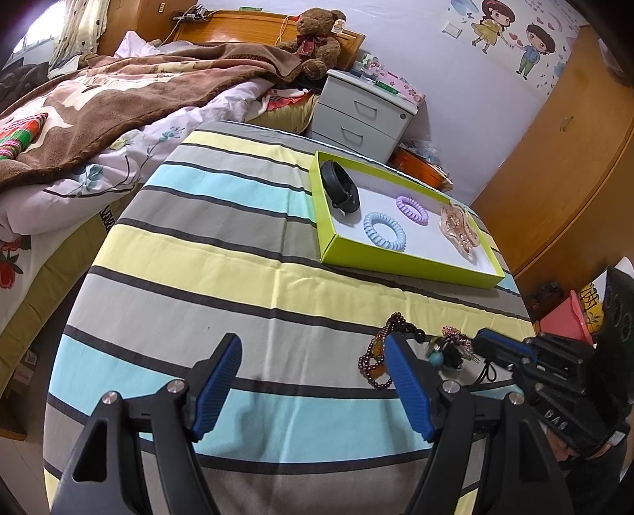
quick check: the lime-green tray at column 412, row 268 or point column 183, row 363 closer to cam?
point column 183, row 363

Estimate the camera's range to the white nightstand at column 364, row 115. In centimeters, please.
90.0 centimeters

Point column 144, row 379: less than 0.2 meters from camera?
yes

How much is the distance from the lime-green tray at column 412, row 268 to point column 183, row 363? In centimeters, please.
21.1 centimeters

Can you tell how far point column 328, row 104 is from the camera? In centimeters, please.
91.3 centimeters

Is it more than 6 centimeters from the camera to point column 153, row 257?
yes

